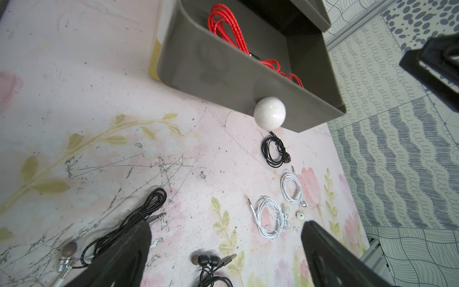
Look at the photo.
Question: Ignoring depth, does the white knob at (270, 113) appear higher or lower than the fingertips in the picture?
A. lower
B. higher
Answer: B.

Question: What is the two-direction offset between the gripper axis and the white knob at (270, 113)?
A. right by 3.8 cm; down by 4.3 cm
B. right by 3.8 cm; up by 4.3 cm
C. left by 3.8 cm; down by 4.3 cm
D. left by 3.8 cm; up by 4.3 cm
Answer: B.

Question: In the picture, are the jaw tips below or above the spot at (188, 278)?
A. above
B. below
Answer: A.

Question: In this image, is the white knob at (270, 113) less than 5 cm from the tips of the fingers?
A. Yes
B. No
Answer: B.

